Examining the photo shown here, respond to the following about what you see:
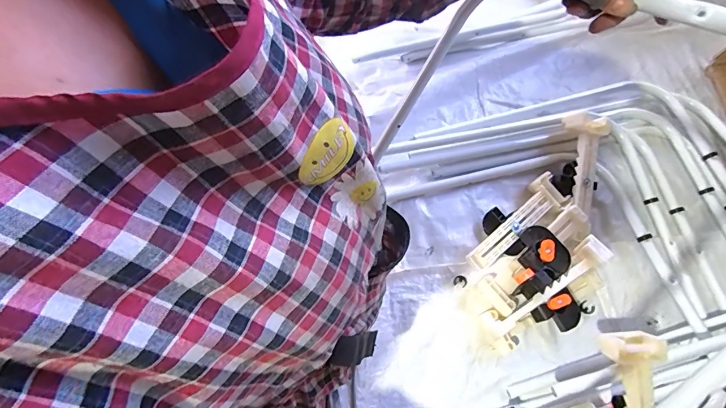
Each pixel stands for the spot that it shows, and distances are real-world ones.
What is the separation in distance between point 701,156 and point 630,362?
41.8 centimetres

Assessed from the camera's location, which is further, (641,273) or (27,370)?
(641,273)

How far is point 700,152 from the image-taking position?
2.225 ft

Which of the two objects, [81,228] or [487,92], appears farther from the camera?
[487,92]

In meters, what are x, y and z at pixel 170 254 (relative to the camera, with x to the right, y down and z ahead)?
(-0.072, 0.019, 0.151)

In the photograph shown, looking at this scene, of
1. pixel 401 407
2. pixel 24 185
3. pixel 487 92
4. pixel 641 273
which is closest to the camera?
pixel 24 185

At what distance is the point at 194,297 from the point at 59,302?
0.155 feet

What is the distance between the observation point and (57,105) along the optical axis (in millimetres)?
122

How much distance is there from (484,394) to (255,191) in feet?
1.682

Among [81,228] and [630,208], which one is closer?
[81,228]

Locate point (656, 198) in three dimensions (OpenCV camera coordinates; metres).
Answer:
(0.465, -0.009, 0.641)

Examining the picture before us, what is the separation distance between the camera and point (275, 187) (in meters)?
0.199

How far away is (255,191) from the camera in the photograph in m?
0.192

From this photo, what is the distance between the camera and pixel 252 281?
181 millimetres

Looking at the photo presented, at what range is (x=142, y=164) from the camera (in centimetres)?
14.9

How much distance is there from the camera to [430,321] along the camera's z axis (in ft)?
1.942

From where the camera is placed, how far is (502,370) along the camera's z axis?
568 millimetres

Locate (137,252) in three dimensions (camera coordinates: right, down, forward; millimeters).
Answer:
(-79, 17, 142)

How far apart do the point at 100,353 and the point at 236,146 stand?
8.7 cm

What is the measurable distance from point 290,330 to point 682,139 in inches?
30.47

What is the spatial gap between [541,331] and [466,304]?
114mm

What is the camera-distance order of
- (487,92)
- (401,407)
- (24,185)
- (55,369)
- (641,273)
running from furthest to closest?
1. (487,92)
2. (641,273)
3. (401,407)
4. (55,369)
5. (24,185)

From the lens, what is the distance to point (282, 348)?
216mm
